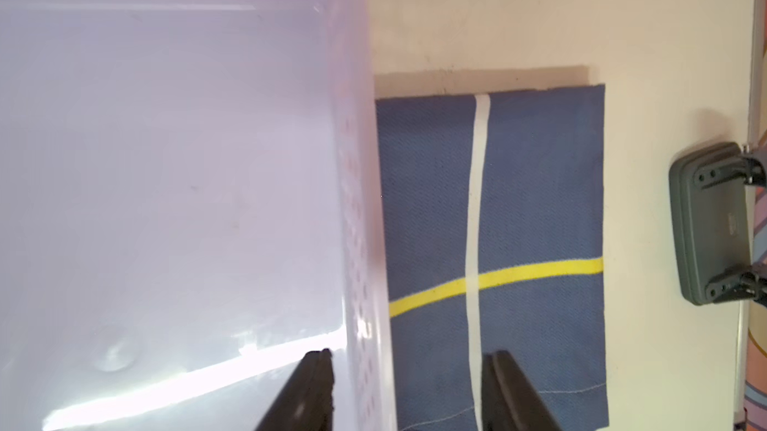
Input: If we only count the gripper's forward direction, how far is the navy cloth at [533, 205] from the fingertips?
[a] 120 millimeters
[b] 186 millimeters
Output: a
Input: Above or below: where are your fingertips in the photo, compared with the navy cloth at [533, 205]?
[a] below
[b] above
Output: a
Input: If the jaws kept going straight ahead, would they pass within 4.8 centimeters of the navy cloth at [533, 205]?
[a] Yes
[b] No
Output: b
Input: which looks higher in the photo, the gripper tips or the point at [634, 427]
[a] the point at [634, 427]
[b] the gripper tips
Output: b
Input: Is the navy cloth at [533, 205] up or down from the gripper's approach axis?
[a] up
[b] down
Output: b
